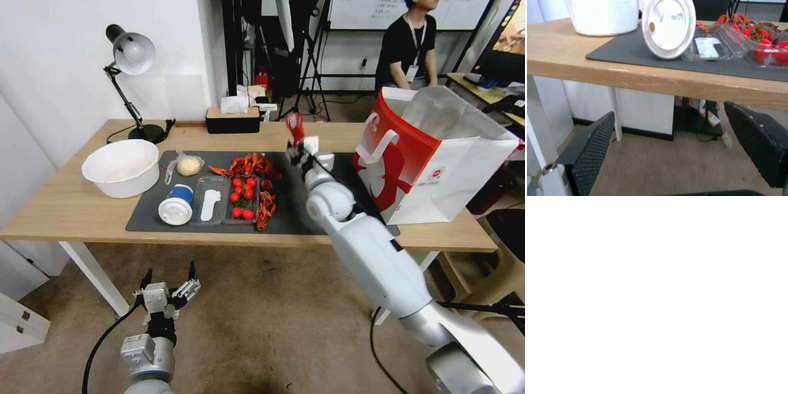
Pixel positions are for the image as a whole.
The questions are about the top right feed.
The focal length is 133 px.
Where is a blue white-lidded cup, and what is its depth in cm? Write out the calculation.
Position in the image: (668, 27)
Edges: (642, 29), (695, 29)
Size in the image = 695 − 642 = 53 px
Real size ≈ 8.7 cm
Depth = focal length × real size ÷ size in the image = 133 × 8.7 ÷ 53 = 21.8 cm
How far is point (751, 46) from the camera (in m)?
0.21
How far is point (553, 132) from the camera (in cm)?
98.7
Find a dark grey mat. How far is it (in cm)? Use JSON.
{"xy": [625, 51], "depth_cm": 27.1}
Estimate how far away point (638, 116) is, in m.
1.07
